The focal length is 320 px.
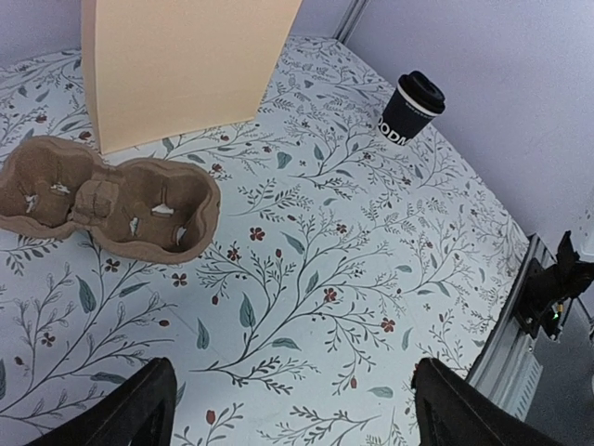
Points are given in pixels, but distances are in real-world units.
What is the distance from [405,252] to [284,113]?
0.863 ft

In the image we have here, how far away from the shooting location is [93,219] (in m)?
0.223

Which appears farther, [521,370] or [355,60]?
[355,60]

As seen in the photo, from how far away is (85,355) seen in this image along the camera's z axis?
0.194 m

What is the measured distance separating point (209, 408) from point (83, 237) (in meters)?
0.184

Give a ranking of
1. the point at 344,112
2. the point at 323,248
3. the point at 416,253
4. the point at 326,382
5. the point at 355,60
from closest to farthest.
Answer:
the point at 326,382 < the point at 323,248 < the point at 416,253 < the point at 344,112 < the point at 355,60

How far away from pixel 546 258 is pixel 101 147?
32.91 inches

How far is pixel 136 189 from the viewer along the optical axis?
0.274m

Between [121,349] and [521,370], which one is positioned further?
[521,370]

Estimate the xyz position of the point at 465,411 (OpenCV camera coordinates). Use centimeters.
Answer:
(4.2, 4.7, 6.0)

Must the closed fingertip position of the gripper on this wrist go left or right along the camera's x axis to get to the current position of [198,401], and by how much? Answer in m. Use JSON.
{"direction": "left", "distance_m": 0.075}

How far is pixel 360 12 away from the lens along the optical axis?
0.723 m

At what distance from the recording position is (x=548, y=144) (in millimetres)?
516

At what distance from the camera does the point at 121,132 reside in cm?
29.2

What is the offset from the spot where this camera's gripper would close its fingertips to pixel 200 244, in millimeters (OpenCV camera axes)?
(-72, -32, 143)

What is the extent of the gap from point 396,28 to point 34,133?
2.574ft

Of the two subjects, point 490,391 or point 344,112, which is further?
point 344,112

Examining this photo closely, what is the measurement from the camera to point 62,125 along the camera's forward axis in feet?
0.975

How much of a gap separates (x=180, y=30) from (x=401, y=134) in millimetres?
378

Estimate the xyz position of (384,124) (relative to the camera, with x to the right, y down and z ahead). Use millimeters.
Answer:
(151, -158, 500)

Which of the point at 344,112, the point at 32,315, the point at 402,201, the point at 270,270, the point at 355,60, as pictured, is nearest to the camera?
the point at 32,315

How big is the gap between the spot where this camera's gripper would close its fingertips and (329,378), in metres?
0.192

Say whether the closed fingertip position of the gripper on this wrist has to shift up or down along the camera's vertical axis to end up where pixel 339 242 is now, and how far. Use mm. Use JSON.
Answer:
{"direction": "up", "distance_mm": 24}

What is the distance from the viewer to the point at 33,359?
172mm

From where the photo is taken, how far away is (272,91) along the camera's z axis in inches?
18.94

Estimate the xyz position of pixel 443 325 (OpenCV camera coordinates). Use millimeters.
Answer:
(181, 130, 341)

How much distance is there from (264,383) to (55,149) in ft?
0.925
